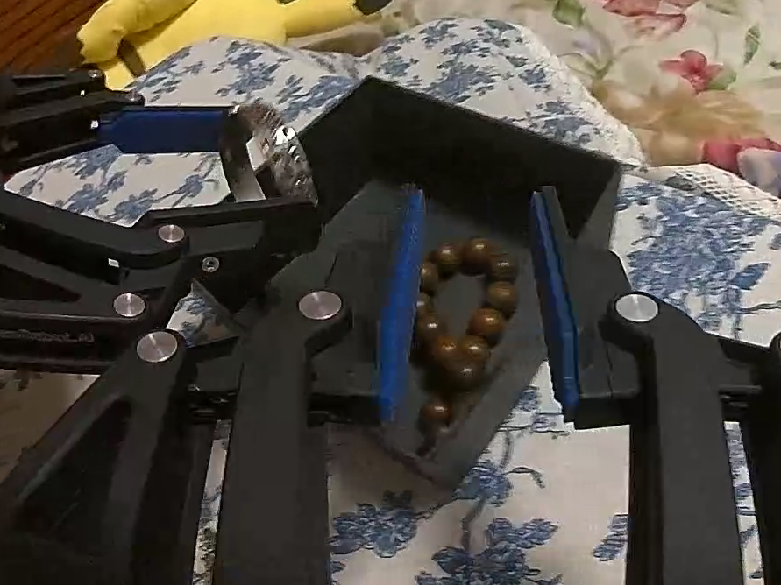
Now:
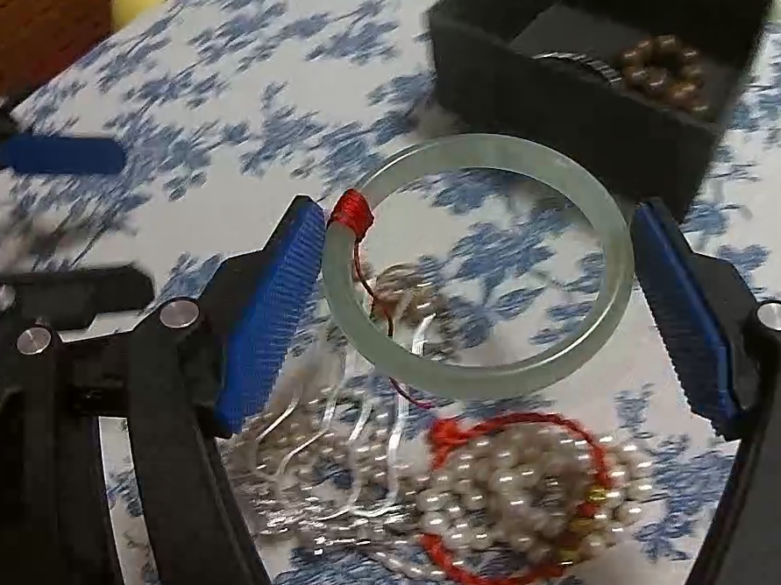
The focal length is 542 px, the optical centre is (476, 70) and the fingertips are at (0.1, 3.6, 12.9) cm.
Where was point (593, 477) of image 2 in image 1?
out of view
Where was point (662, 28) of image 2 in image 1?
[489, 215]
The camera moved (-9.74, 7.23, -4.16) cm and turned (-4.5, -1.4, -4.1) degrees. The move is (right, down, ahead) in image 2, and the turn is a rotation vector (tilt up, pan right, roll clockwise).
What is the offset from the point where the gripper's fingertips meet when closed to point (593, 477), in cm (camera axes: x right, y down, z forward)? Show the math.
Same point in image 1: out of view, so can't triangulate
Depth by eye ≈ 11.7 cm
Right of the camera ≈ 3.3 cm
Down from the camera ≈ 11.4 cm
From the fingertips = (right, down, depth) - fingertips = (3.3, 11.4, 11.7) - (0.1, 3.6, 12.9) = (3.2, 7.8, -1.2) cm
Would the fingertips close on that exact spot? no
